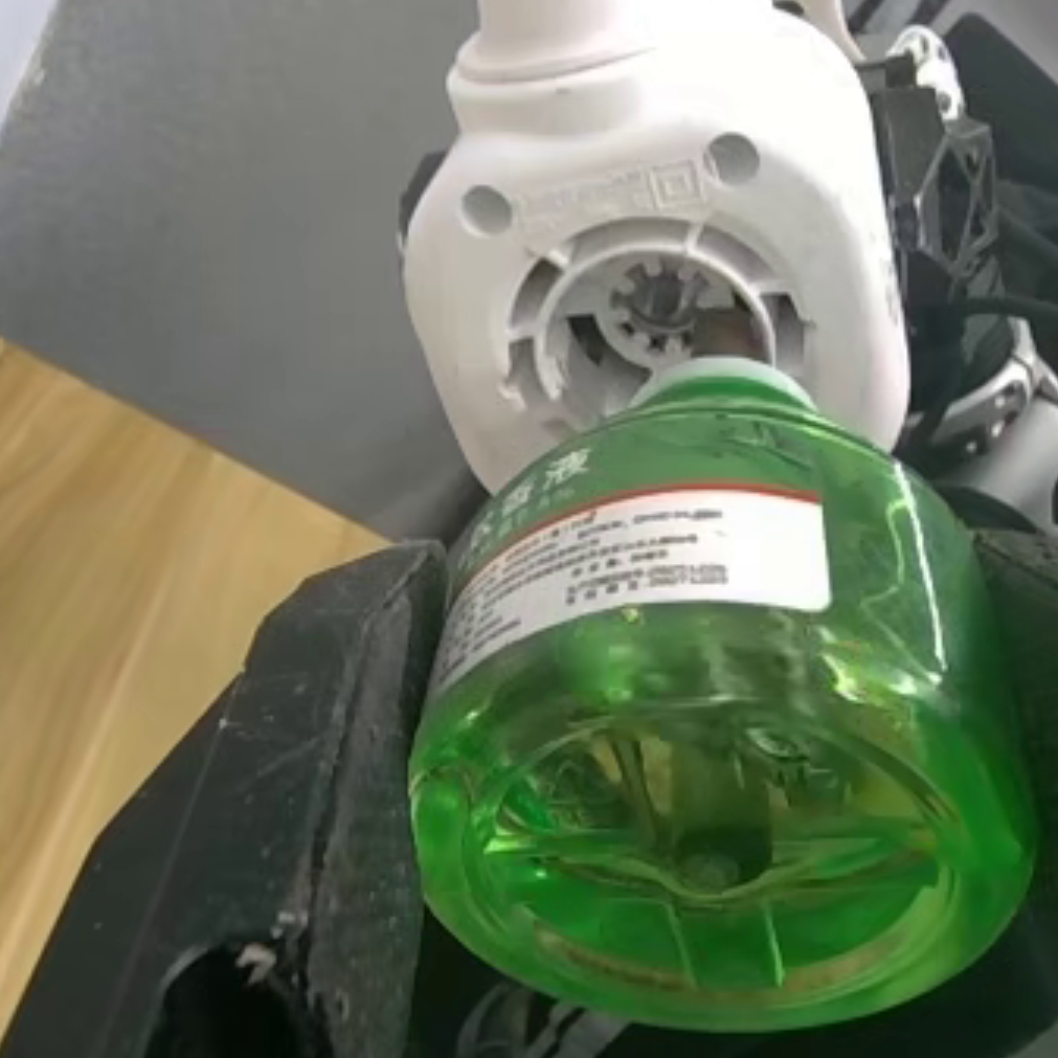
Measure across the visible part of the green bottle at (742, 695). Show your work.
True size ~ 4.0 cm
Edge pixels: (416, 755), (994, 649)
Size in the image = sqrt((994 - 416)**2 + (755 - 649)**2) = 588 px
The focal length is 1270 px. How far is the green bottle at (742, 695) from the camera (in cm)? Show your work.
Distance = focal length * true size / size in the image = 1270 * 4.0 / 588 = 8.6 cm
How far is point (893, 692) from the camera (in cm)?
7.6
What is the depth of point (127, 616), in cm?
47.7
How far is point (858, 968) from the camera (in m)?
0.09
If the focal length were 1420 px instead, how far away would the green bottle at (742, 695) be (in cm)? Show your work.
Distance = focal length * true size / size in the image = 1420 * 4.0 / 588 = 9.7 cm
